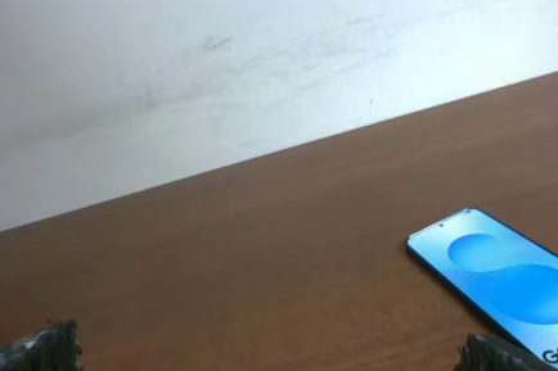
<question>what's the forward distance to the phone from the fingertips along the gripper's pointing direction</question>
<answer>13.7 cm.</answer>
<question>how much to nudge the hand left or right for the phone</question>
<answer>Right by 17.7 cm.</answer>
